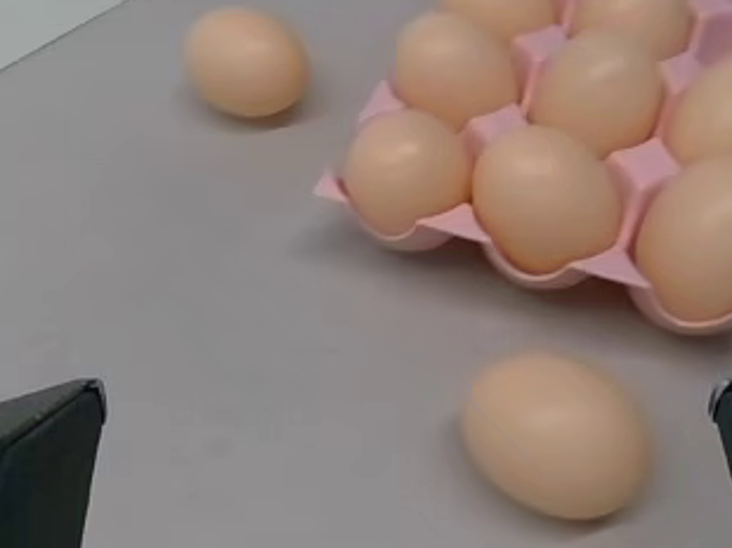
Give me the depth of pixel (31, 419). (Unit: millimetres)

Looks like 82 millimetres.

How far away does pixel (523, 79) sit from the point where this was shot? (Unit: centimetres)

33.8 centimetres, roughly.

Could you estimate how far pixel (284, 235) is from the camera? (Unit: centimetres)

Pixel (284, 235) sits about 31.5 centimetres away.

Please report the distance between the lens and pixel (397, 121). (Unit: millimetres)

288 millimetres from the camera.

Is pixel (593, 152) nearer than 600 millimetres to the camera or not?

yes

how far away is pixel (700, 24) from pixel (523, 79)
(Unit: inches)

It's about 2.7 inches.

